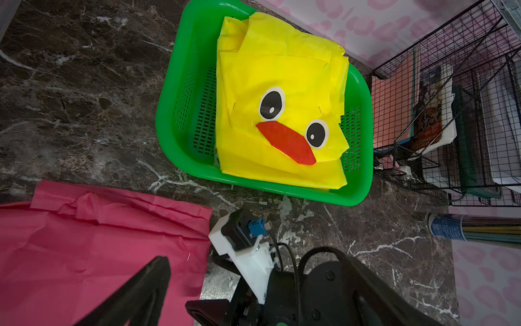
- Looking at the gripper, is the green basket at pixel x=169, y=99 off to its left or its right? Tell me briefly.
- Confirmed: left.
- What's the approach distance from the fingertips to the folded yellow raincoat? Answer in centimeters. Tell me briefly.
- Approximately 27.0 centimeters.
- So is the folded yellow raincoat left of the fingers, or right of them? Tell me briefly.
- Right, no doubt.
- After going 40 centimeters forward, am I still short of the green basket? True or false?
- False.
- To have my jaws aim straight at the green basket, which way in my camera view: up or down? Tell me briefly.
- Up.
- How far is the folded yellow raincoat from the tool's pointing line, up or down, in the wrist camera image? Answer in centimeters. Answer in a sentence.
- Moving 3.6 centimeters up aligns it.
